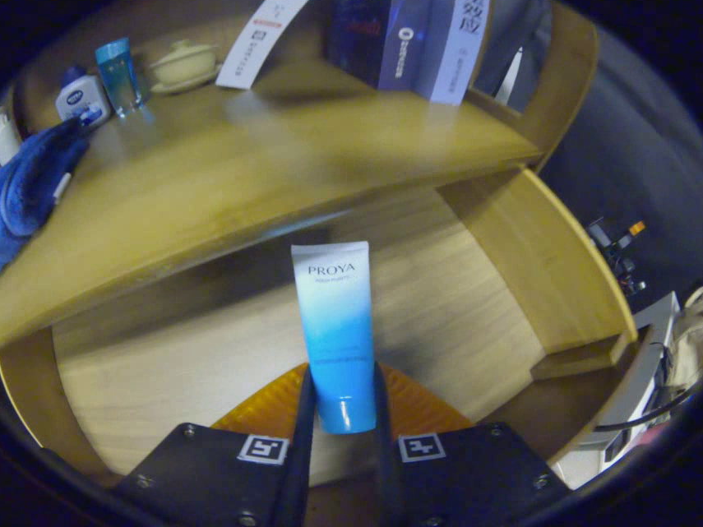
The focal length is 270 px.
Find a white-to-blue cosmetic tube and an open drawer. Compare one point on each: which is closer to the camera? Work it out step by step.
White-to-blue cosmetic tube: at (335, 323), depth: about 14.5 cm
Open drawer: at (159, 356), depth: about 17.9 cm
Depths: 14.5 < 17.9
Answer: white-to-blue cosmetic tube
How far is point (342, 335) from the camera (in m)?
0.143
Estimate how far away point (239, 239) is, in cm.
10.5
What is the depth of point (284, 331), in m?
0.197
